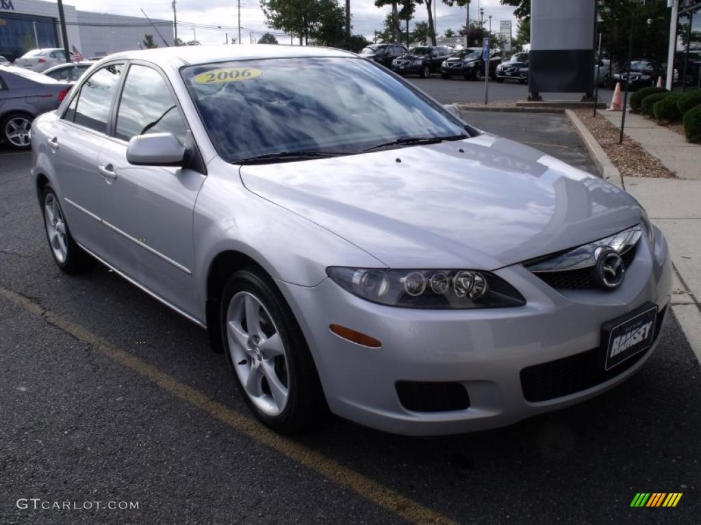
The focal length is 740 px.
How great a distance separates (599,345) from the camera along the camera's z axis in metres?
2.71

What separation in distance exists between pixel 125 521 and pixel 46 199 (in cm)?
355

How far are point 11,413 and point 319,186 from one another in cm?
186

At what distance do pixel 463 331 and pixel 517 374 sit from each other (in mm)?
251

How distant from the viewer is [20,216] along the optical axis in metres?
7.71

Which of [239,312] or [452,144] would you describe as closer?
[239,312]

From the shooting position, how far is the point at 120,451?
3.15 metres

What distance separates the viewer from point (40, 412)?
351 cm

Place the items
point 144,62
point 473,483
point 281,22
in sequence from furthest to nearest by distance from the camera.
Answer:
1. point 281,22
2. point 144,62
3. point 473,483

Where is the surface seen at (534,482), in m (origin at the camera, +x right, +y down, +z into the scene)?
(0.70, 0.84, 2.80)

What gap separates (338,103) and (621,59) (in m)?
35.4

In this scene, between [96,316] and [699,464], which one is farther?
[96,316]

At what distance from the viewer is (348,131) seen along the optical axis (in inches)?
149

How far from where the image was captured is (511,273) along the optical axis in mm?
2619

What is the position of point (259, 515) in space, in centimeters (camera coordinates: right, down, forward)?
(-33, 93, 270)

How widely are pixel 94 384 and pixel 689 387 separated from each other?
294 cm

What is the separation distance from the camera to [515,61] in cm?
3378

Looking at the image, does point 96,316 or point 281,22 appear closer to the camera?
point 96,316

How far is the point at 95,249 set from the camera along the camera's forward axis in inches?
186

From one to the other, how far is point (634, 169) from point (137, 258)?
7024 mm

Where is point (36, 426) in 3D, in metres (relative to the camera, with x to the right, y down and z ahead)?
(-1.44, 0.75, 3.38)

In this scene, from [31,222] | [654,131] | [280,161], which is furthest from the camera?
[654,131]

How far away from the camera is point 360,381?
2.65 m
